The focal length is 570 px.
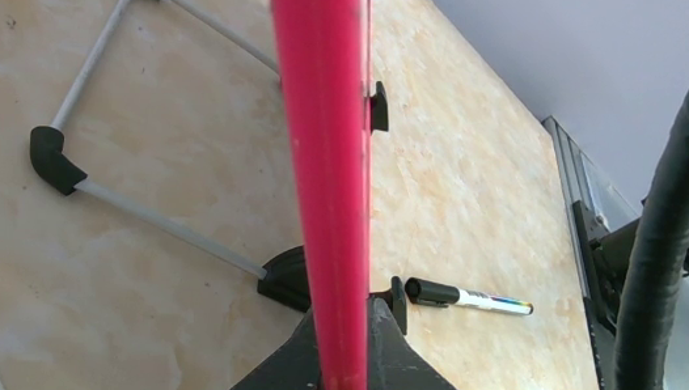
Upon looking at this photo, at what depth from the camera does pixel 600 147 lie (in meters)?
0.860

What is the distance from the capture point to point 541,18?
2.541 feet

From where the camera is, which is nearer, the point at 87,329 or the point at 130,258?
the point at 87,329

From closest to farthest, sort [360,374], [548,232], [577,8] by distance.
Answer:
1. [360,374]
2. [548,232]
3. [577,8]

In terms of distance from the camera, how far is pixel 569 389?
40.2 centimetres

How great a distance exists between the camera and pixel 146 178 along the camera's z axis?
0.745ft

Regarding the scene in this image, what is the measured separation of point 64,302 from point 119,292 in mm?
19

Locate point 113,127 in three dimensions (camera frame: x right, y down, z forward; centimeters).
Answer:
(-9.3, -2.7, 23.0)

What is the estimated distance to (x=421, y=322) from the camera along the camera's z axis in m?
0.315

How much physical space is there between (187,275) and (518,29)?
69.3 centimetres

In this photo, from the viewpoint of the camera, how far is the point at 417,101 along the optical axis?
500 millimetres

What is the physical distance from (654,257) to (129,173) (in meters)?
0.189

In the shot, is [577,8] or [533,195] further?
[577,8]

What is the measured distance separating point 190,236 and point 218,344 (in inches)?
1.76

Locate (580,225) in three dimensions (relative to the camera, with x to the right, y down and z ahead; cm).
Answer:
(26.7, 3.5, 63.5)

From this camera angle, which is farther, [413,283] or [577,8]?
[577,8]

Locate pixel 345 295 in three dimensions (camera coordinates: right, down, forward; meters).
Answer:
(0.000, 0.013, 0.072)

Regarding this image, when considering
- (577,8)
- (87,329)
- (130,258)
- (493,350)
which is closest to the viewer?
(87,329)

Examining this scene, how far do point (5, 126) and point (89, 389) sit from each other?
3.78 inches

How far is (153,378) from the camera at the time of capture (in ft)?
0.593

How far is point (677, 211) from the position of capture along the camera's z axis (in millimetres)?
85

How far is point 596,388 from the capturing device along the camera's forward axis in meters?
0.440

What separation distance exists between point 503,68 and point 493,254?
0.458 m
